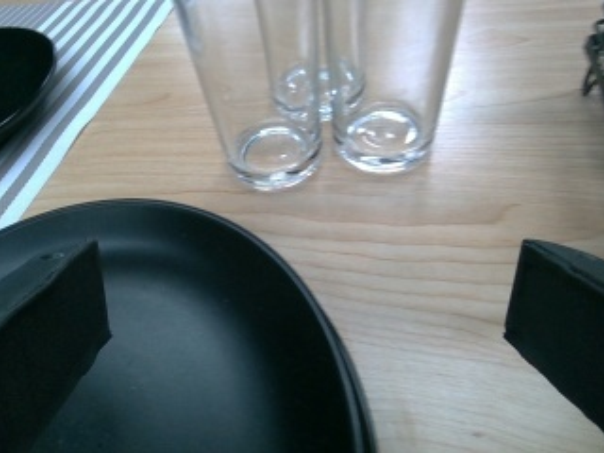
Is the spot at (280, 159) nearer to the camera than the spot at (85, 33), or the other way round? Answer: the spot at (280, 159)
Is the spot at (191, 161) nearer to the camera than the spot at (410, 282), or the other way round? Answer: the spot at (410, 282)
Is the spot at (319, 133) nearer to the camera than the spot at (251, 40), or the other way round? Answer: the spot at (251, 40)
